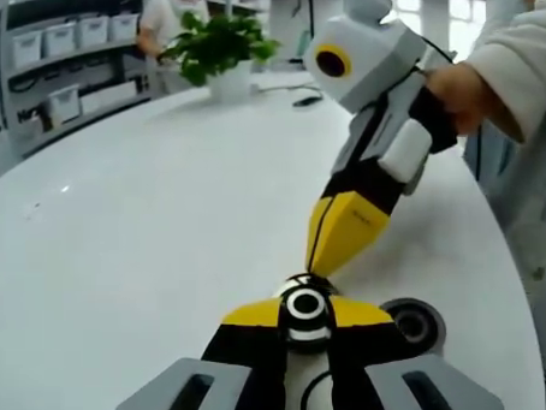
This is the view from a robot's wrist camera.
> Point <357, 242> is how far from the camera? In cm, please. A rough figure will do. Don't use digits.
twelve centimetres
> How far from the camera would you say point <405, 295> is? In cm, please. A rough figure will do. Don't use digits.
fourteen centimetres
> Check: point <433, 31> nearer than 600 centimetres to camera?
yes
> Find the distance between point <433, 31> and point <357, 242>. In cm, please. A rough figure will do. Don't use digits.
five hundred sixty-three centimetres
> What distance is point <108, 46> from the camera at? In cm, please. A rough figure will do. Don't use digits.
one hundred forty-seven centimetres
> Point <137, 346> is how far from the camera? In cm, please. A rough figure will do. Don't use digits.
twelve centimetres
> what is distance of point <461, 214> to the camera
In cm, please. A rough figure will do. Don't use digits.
twenty centimetres
